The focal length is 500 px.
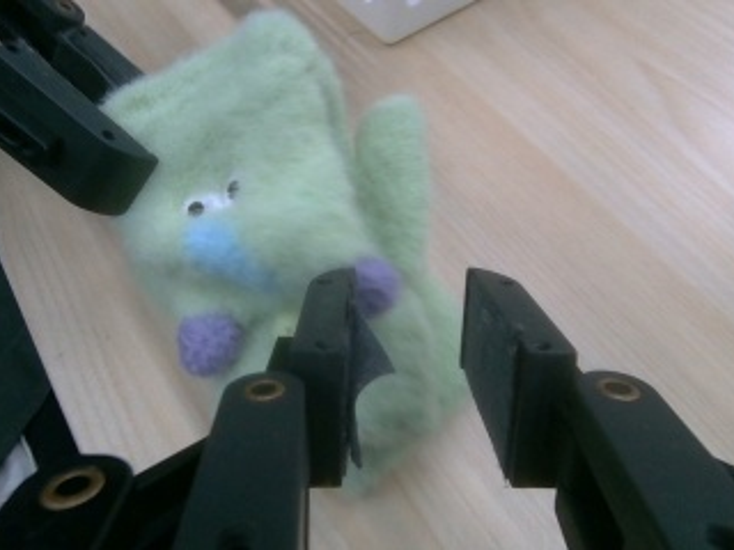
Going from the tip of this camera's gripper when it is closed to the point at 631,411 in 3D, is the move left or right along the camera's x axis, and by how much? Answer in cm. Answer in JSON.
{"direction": "right", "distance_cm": 2.5}

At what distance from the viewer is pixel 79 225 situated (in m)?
0.18

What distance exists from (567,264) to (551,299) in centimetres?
1.5

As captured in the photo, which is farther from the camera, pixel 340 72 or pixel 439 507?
pixel 340 72

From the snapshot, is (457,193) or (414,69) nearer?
(457,193)

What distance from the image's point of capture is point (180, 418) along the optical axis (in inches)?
5.92

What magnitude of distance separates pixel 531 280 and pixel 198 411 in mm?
116

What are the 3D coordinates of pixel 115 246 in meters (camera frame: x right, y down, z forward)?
(-0.090, -0.010, 0.178)

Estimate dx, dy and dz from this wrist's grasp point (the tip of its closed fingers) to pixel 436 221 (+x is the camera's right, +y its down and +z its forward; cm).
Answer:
(1.7, -2.6, 6.8)

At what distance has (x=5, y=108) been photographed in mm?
110

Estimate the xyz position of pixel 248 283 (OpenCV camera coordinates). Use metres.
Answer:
(-0.026, 0.002, 0.108)

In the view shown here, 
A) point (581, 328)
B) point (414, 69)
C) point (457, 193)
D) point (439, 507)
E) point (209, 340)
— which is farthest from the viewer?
point (414, 69)

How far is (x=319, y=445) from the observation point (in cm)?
6.9

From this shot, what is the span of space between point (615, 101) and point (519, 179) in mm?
60

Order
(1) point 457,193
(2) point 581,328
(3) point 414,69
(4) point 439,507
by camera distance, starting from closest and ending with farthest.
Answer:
(4) point 439,507, (2) point 581,328, (1) point 457,193, (3) point 414,69

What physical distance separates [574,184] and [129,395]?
0.17 m

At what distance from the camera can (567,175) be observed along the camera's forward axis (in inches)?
7.45

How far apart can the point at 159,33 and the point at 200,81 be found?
139 millimetres

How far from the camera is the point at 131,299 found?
169 mm

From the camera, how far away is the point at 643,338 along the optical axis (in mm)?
160

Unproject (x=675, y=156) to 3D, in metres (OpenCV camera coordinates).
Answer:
(0.119, -0.046, 0.193)

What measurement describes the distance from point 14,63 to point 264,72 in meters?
0.05

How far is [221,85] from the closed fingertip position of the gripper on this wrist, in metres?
0.07

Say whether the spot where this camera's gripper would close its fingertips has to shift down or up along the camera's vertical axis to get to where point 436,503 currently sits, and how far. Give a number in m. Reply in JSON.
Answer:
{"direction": "down", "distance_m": 0.057}

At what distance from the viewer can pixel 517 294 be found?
3.39 inches

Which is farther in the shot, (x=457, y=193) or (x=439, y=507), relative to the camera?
(x=457, y=193)

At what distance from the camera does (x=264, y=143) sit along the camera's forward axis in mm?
121
